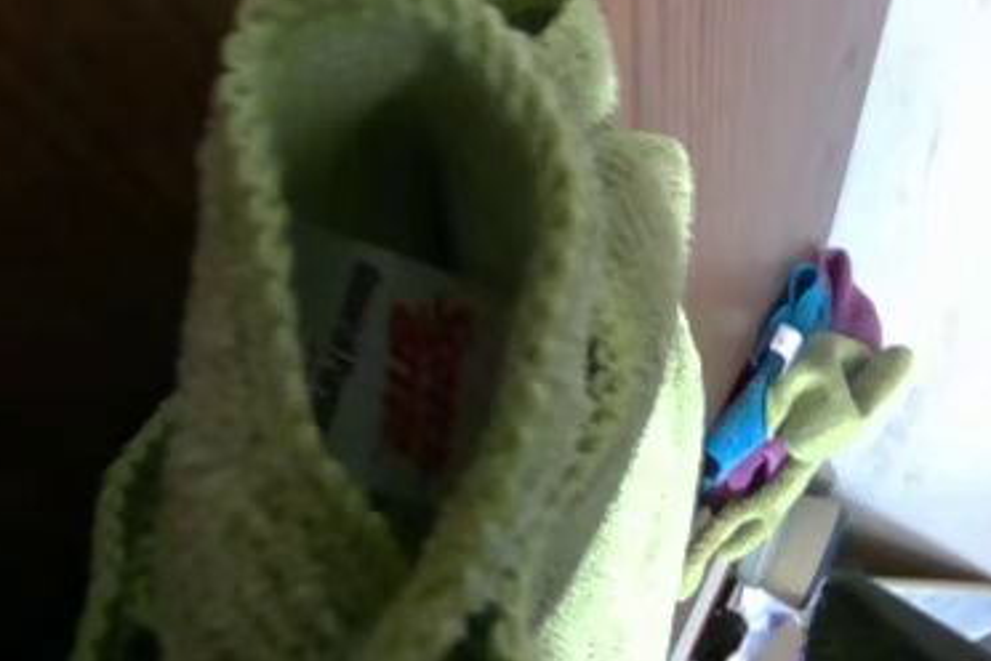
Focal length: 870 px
<question>If the end effector should aim straight at the white tag located at x=398, y=321, what in-plane move is needed? I need it in millimeters. No need to be exact. Digits only. Use signs: + is left and down.</question>
<answer>[4, -40]</answer>
